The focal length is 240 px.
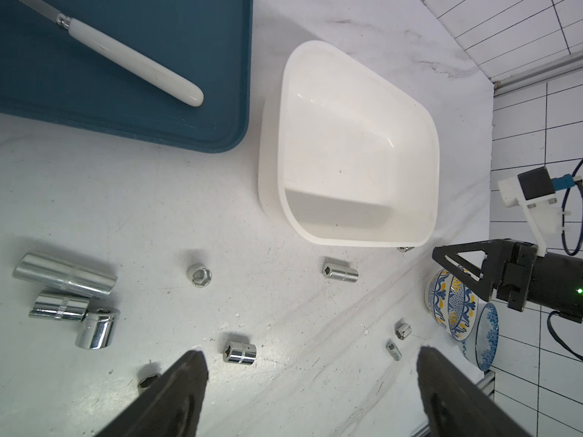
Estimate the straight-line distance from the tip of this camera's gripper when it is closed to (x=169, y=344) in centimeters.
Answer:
15.7

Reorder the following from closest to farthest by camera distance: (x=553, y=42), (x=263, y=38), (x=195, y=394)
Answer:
(x=195, y=394) → (x=263, y=38) → (x=553, y=42)

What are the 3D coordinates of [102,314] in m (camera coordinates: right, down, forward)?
(-0.125, 0.059, 0.168)

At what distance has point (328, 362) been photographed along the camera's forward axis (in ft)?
1.003

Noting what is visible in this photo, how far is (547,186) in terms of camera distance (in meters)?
0.243

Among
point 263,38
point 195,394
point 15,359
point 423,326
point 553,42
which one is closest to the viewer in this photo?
point 195,394

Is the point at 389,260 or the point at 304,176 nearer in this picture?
the point at 304,176

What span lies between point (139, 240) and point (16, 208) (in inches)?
2.59

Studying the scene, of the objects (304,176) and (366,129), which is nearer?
(304,176)

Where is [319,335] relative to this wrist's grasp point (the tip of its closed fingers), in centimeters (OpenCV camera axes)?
(3.1, 8.3, 20.2)

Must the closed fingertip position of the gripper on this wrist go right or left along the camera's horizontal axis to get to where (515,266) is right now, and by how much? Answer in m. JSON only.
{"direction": "right", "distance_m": 0.235}

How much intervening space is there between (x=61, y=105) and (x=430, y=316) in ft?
1.806

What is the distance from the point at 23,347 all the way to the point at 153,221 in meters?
0.100

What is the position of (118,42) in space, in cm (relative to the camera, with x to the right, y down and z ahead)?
(-11.6, -11.1, 17.0)

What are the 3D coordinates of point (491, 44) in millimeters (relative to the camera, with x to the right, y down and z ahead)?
(432, -353, 511)

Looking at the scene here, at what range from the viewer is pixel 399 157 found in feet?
1.154

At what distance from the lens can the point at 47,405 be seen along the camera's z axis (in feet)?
0.543

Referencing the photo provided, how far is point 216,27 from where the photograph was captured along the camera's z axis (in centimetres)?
21.9

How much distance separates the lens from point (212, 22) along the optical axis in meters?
0.217

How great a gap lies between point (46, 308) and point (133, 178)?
0.298ft

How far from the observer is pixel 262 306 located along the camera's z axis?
0.252 m

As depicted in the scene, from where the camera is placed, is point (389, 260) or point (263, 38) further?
point (389, 260)

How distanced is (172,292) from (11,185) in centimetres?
11.6

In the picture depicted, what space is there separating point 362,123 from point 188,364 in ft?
1.035

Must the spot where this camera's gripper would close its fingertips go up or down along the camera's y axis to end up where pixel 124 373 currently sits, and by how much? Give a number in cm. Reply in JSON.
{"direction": "down", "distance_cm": 5.7}

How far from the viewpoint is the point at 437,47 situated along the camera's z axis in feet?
1.474

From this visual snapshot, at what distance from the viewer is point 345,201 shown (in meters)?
0.311
